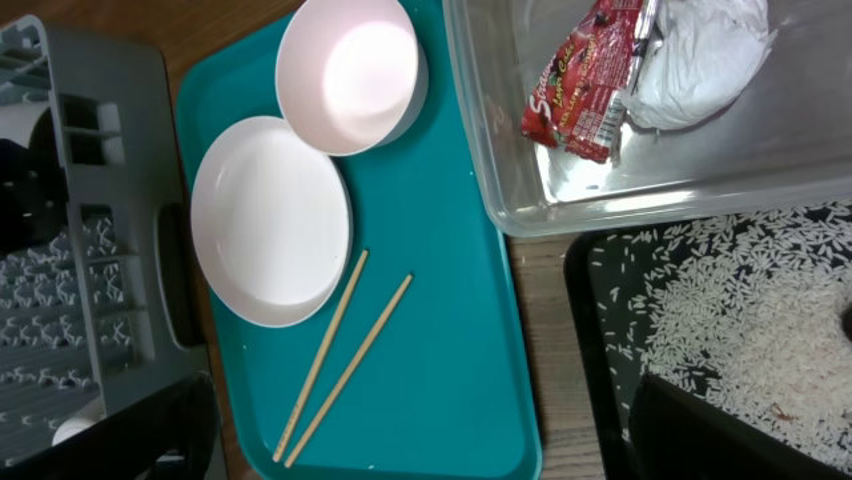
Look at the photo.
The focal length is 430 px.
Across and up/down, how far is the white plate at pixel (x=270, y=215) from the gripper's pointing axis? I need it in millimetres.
145 millimetres left / 78 millimetres down

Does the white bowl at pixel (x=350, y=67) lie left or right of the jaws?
Left

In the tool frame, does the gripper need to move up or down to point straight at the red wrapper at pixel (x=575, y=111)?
Up

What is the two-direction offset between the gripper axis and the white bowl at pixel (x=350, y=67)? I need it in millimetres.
59 millimetres left / 52 millimetres up

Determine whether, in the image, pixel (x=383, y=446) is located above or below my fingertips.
Below

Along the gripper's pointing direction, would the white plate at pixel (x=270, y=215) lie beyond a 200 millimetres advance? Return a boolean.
True

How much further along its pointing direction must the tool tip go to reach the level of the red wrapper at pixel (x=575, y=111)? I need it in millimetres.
Approximately 204 millimetres

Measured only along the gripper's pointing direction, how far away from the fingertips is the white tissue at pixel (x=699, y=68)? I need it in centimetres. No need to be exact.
Approximately 17 centimetres

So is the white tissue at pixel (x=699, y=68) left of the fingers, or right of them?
Right

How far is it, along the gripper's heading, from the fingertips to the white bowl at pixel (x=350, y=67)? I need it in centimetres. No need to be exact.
Approximately 30 centimetres

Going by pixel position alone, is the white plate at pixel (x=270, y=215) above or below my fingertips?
Above

